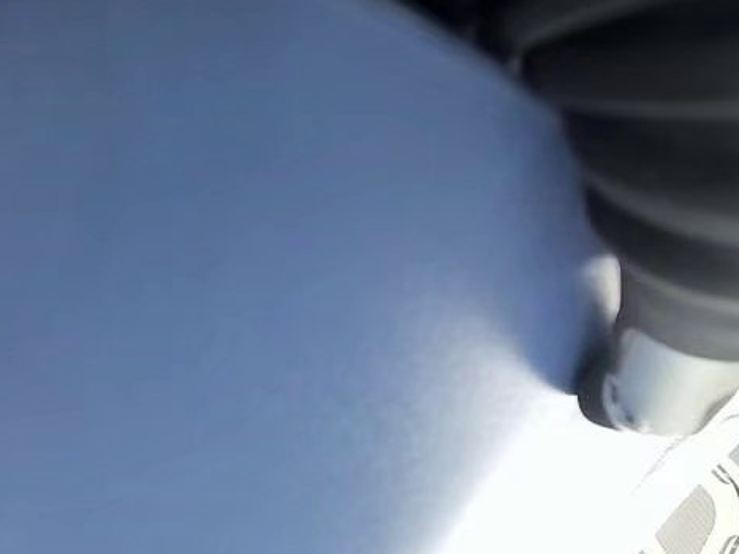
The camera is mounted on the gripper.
Say which is more distant from the camera: the point at x=29, y=242 or the point at x=578, y=375. Use a full sentence. Answer: Between the point at x=29, y=242 and the point at x=578, y=375, the one lying at greater depth is the point at x=578, y=375.
Estimate the distance between the camera and the point at x=401, y=160. I need it in millimeters. Use a full sentence. Answer: By my estimate, the point at x=401, y=160 is 57 mm from the camera.
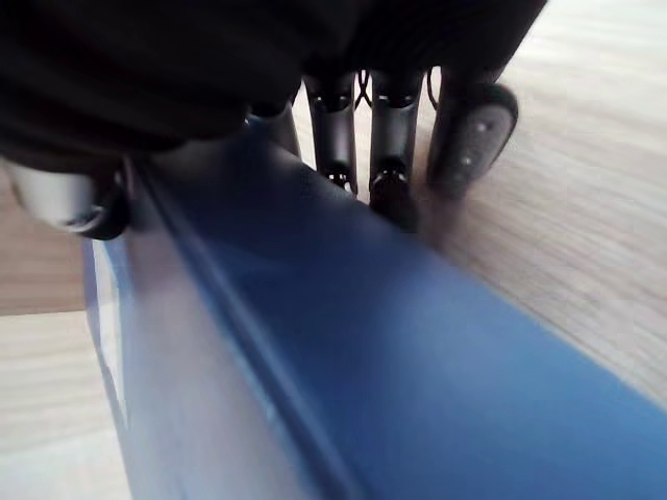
Say which is more distant from the camera: the point at x=312, y=294 or the point at x=296, y=151. Use a full sentence. Answer: Between the point at x=312, y=294 and the point at x=296, y=151, the one lying at greater depth is the point at x=296, y=151.
Estimate the distance between the camera and the point at x=256, y=91. I need it in millimeters. Use a full sentence. Answer: By my estimate, the point at x=256, y=91 is 58 mm from the camera.
